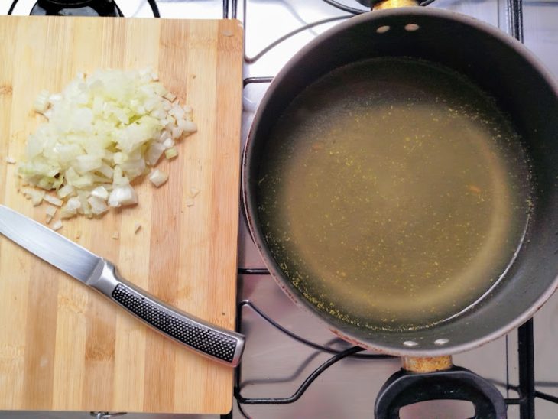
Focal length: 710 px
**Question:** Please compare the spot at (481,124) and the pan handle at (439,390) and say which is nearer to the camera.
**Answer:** Pretty sure it's the pan handle at (439,390).

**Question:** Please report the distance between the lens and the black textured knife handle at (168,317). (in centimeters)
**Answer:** That's 51.6cm.

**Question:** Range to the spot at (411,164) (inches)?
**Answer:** Close to 21.6in.

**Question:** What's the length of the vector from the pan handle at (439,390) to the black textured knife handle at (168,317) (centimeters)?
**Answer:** About 19.7cm, straight-line.

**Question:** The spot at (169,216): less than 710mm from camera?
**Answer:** Yes

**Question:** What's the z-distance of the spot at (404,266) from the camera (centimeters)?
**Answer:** It's about 54.5cm away.

